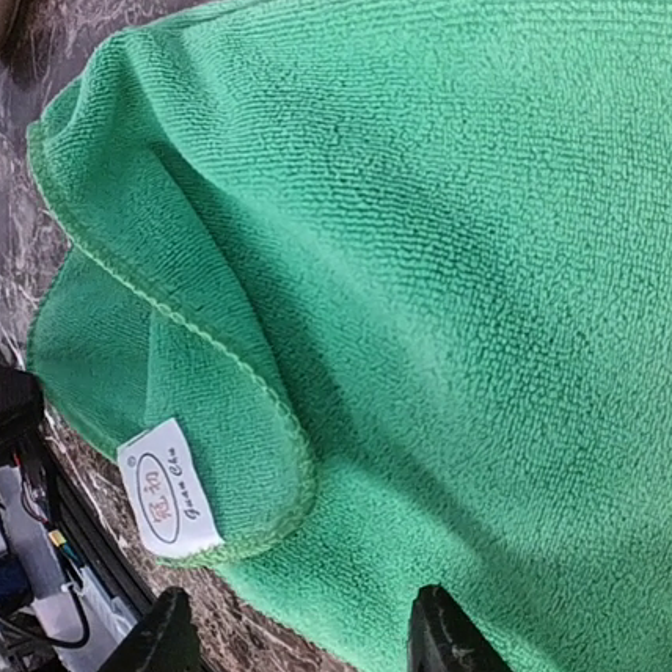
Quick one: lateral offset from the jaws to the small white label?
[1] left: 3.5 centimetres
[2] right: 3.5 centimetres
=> 1
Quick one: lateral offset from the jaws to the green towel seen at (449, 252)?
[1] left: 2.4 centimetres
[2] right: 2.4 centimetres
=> 2
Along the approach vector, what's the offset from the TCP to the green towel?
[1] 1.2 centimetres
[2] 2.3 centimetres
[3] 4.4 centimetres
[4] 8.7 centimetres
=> 2
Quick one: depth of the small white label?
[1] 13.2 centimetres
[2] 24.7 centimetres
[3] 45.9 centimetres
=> 1
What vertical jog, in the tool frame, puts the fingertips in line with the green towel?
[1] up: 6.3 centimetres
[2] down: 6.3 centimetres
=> 1
